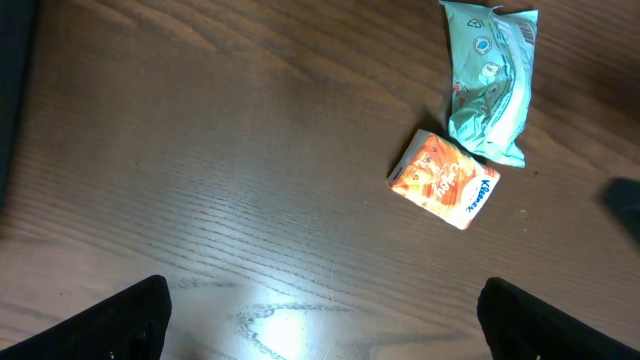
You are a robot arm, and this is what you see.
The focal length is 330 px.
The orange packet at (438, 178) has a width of 50 millimeters.
